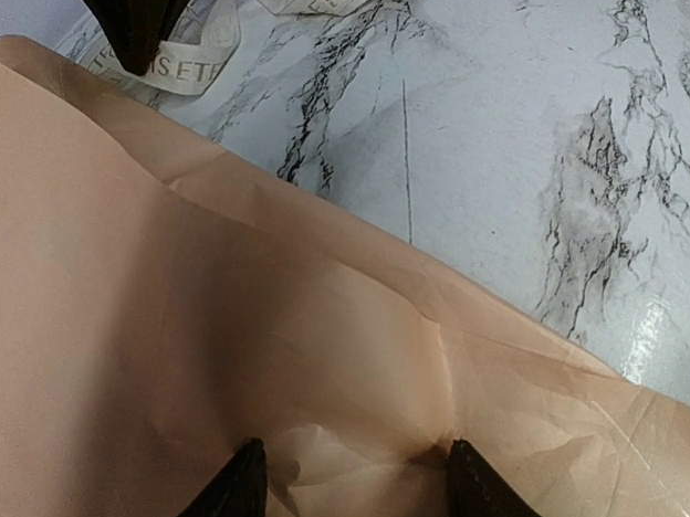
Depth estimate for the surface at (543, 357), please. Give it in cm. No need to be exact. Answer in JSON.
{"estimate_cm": 10}
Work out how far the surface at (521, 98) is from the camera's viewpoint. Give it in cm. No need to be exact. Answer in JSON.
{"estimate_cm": 13}
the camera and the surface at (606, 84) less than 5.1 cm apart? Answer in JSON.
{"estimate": false}
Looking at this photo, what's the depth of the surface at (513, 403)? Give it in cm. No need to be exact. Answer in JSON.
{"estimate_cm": 9}
